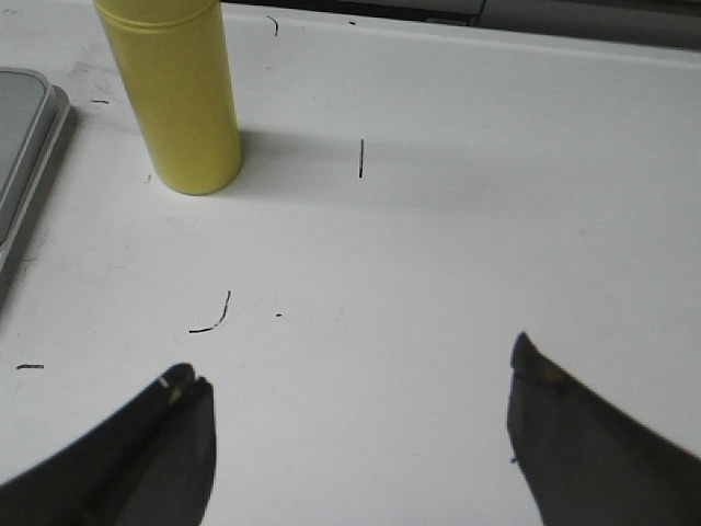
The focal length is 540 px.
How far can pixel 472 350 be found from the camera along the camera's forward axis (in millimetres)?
352

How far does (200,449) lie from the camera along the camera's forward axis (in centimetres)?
10.7

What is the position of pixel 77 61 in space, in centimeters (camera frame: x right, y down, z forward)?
(-22.2, -15.4, 44.7)

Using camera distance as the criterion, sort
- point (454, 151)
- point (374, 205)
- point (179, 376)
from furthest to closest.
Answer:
point (454, 151)
point (374, 205)
point (179, 376)

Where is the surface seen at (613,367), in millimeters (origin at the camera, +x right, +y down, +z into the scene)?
(173, 76, 354)

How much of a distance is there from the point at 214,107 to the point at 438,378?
0.217 m

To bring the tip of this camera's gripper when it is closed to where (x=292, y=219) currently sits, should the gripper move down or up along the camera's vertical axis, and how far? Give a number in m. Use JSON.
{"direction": "up", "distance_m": 0.054}

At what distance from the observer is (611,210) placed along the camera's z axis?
41.9 centimetres

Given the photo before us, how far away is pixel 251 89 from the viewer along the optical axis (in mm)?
449

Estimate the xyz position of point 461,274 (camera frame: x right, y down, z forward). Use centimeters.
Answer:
(8.0, 1.7, 37.9)

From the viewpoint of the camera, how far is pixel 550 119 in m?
0.462

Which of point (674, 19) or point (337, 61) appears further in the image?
point (674, 19)

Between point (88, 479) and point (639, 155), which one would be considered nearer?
point (88, 479)

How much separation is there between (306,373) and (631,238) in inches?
10.35

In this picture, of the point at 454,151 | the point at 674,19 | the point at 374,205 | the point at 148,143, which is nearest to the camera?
the point at 148,143

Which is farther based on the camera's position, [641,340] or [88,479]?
[641,340]

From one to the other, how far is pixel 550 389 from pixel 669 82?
1.682ft

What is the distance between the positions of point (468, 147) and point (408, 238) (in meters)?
0.104

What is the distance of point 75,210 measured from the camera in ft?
1.235

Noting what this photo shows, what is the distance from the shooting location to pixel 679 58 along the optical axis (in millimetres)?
514

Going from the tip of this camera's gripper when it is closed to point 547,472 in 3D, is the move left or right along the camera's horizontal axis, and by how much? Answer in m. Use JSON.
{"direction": "right", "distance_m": 0.032}

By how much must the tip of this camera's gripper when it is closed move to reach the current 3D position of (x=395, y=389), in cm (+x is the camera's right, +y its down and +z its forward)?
(2.7, 5.4, 21.8)

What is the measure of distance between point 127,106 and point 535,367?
408mm

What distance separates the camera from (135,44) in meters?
0.273

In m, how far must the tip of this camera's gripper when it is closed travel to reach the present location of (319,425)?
0.216

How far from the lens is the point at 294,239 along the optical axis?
381 millimetres
